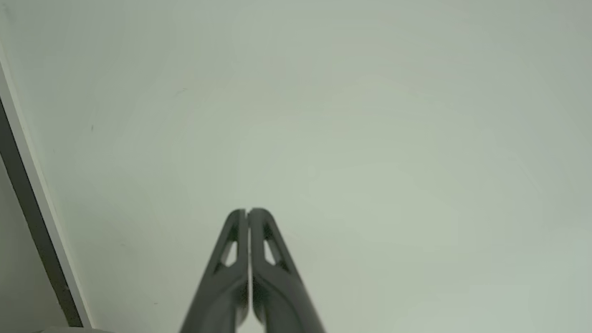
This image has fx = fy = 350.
Operator: please estimate depth for the surface at (228, 6)
A rough figure will do.
Robot: 0.56 m
Operator: how far is it the surface at (379, 148) to the surface at (337, 167)
A rough figure will do.
Robot: 0.09 m
Operator: Checking: how far is the surface at (175, 134) from the surface at (41, 185)? A rough figure will do.
Robot: 0.32 m
Operator: How far off is the surface at (23, 67) from whoever took this picture? A rough figure will do.
Robot: 0.56 m
Operator: If you stretched a string from the surface at (23, 67) straight to the surface at (21, 180), how long would it be? A rough figure will do.
Robot: 0.24 m
